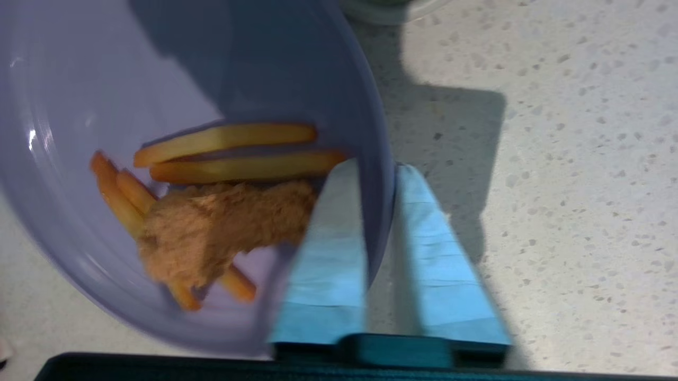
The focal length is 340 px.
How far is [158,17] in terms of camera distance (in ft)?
0.468

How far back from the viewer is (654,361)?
0.173 metres

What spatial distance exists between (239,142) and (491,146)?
0.110 meters

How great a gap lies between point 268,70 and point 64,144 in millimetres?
114

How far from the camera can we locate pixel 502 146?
5.83 inches

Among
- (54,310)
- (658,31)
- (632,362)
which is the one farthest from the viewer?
(54,310)

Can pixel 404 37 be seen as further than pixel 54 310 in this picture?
No

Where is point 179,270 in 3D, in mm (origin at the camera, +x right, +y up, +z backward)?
(-71, -35, -150)

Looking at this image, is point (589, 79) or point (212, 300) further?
point (212, 300)

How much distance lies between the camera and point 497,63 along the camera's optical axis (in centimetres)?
13.7

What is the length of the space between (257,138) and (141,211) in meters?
0.072

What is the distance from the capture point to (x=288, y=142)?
0.477 feet

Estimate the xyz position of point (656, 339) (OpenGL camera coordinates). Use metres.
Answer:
(0.157, -0.074, -0.168)

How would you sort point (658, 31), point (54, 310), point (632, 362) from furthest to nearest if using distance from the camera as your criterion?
1. point (54, 310)
2. point (632, 362)
3. point (658, 31)

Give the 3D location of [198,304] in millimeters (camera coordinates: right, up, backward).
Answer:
(-75, -60, -181)

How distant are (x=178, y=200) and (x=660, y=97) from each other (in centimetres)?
20.0

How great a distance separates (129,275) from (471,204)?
0.181 m

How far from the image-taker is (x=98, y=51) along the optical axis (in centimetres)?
15.2

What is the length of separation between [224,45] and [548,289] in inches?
7.40

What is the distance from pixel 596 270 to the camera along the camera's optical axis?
0.526ft

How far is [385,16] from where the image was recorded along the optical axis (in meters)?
0.138

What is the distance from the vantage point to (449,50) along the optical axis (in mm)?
139
